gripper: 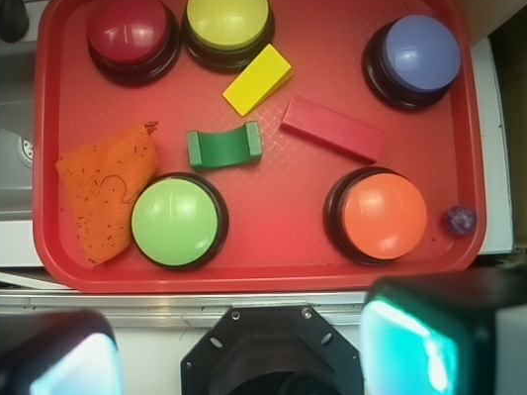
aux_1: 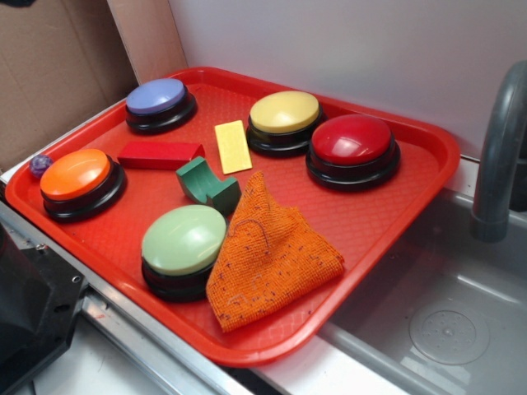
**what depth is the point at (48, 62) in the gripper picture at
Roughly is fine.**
Its depth is about 285 millimetres.

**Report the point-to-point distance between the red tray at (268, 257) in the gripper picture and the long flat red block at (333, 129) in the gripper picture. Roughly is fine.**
Just about 128 millimetres.

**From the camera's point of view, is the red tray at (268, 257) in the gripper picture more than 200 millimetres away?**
yes

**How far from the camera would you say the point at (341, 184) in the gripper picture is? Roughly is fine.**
Roughly 290 millimetres.

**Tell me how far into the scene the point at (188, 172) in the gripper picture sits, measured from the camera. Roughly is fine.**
Looks like 285 millimetres.

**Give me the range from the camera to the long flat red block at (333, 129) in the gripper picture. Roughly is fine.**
It's 291 millimetres away.

